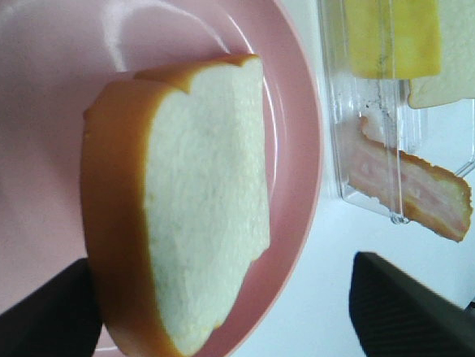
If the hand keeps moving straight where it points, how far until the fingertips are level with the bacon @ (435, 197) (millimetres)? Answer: 117 millimetres from the fingertips.
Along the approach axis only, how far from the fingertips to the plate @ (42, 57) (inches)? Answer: About 2.6 inches.
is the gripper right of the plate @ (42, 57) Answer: Yes.
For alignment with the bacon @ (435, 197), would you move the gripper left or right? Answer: Confirmed: right.
